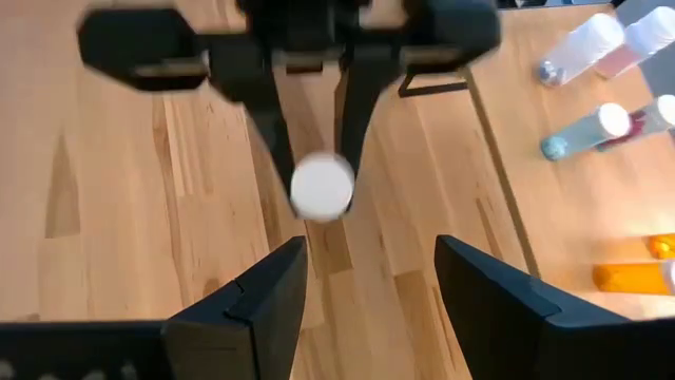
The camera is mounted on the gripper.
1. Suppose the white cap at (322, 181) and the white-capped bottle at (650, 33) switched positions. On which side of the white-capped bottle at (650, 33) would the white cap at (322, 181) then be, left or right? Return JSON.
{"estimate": "right"}
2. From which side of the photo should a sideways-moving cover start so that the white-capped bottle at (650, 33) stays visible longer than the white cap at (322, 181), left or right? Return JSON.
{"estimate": "left"}
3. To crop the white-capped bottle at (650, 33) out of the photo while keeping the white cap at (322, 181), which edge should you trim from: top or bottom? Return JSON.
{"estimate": "top"}
